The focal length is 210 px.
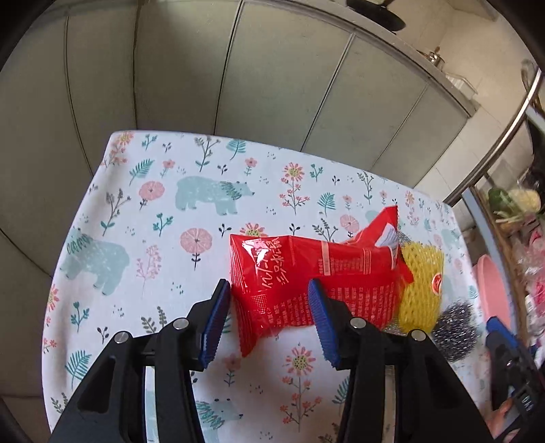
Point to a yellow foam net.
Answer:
(421, 289)

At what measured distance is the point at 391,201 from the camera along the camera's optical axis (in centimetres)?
22.6

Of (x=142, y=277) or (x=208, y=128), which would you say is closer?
(x=142, y=277)

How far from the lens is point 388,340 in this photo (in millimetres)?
68

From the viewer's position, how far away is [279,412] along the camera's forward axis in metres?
0.091

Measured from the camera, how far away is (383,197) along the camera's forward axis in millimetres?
223

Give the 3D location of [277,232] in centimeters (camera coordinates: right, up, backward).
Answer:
(0.5, -0.1, -16.0)

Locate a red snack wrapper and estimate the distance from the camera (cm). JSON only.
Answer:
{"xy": [289, 272], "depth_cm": 11.4}

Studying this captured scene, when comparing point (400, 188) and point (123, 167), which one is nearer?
point (123, 167)

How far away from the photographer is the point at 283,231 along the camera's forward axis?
0.163m

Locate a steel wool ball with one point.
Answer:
[456, 332]

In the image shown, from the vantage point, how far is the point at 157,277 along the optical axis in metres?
0.118

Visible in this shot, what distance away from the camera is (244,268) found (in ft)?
0.375

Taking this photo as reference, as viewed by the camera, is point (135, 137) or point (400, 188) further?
point (400, 188)

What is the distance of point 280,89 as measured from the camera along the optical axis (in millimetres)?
651

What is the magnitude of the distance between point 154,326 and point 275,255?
0.277ft

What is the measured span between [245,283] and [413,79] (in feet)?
3.169

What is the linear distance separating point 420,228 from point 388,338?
0.219 metres

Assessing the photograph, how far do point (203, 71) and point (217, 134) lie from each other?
11.40 inches

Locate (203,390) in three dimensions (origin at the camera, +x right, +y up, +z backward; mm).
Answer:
(-38, -90, -90)
